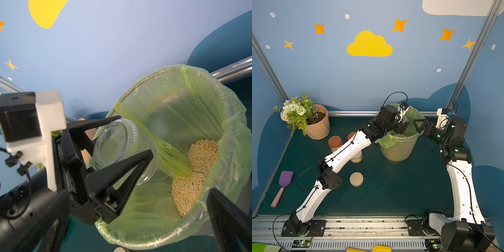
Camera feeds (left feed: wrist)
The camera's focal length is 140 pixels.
What's the distance between the gripper's fingertips and the lidless jar at pixel <125, 151>? Tell me briefly. The distance separating the lidless jar at pixel <125, 151> from the fingertips is 9.3 centimetres.
